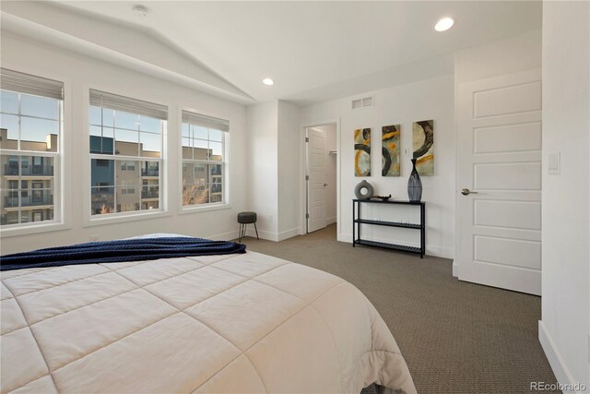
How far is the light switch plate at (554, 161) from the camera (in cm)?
146.4
